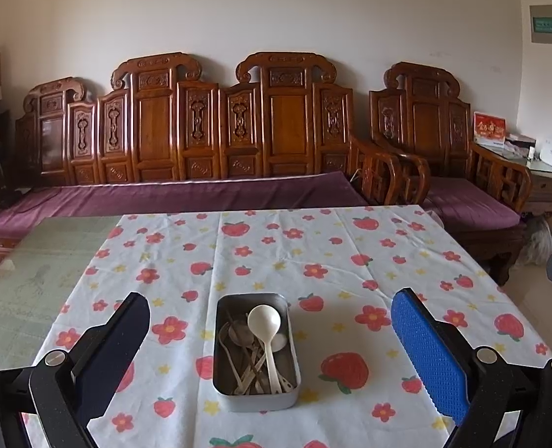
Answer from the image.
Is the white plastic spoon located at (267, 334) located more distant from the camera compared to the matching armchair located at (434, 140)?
nope

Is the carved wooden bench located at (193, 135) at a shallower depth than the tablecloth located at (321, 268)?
nope

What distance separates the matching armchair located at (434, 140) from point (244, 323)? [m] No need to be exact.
1.6

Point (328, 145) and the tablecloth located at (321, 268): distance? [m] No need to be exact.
1.0

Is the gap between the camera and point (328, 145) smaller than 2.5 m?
yep

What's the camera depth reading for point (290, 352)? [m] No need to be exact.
0.5

